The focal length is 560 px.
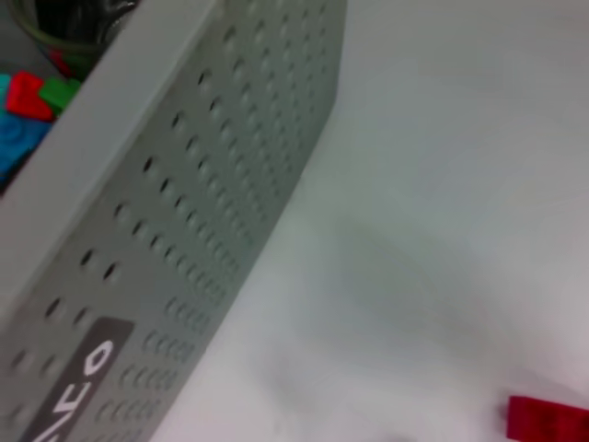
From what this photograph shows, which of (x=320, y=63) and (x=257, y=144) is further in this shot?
(x=320, y=63)

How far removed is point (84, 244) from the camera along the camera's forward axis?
95mm

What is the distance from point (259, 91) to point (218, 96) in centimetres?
2.4

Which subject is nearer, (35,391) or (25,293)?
(25,293)

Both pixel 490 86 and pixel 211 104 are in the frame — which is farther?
pixel 490 86

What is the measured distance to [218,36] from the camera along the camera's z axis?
4.07 inches

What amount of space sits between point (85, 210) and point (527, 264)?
7.60 inches

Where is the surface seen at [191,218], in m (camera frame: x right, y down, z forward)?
(-0.024, -0.002, 0.137)

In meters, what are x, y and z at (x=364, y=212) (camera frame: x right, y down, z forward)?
(0.032, -0.005, 0.234)

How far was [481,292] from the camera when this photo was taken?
0.22 metres

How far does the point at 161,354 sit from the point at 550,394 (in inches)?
5.71

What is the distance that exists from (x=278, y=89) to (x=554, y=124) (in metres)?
0.14

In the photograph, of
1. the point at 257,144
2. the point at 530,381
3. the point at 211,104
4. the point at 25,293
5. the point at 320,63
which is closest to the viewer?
the point at 25,293

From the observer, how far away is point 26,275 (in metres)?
0.07

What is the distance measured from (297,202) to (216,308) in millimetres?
64

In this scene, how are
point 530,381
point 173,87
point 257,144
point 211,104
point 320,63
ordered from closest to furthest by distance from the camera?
point 173,87 < point 211,104 < point 257,144 < point 320,63 < point 530,381

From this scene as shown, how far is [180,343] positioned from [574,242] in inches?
6.25

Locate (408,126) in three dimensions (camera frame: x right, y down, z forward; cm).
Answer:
(5.2, -4.3, 24.4)

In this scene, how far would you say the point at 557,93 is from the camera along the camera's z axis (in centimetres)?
24.4

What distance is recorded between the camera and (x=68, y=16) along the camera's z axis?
23.8cm

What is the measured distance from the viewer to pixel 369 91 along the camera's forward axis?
249 mm

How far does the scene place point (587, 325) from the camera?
0.22m

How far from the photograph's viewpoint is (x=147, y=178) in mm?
105
